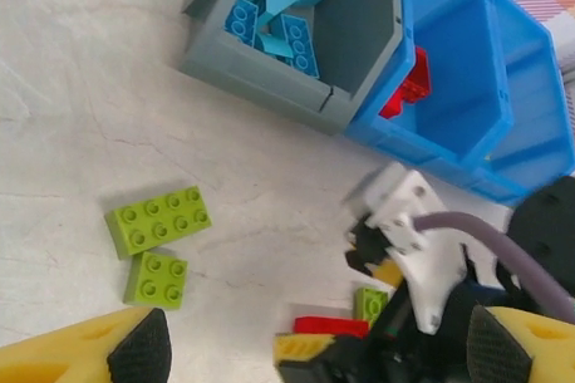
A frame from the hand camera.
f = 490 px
What's the horizontal direction, as seen in this image, that the blue bin seen at (x=491, y=129) should be moved to line up with the gripper?
left
If the red block seen at (x=310, y=324) were slid to the blue bin seen at (x=491, y=129), which way would it move in the image, down or up?
up
Which side of the image would the red block seen at (x=310, y=324) move toward on its way to the blue bin seen at (x=491, y=129), the left or the right?
right
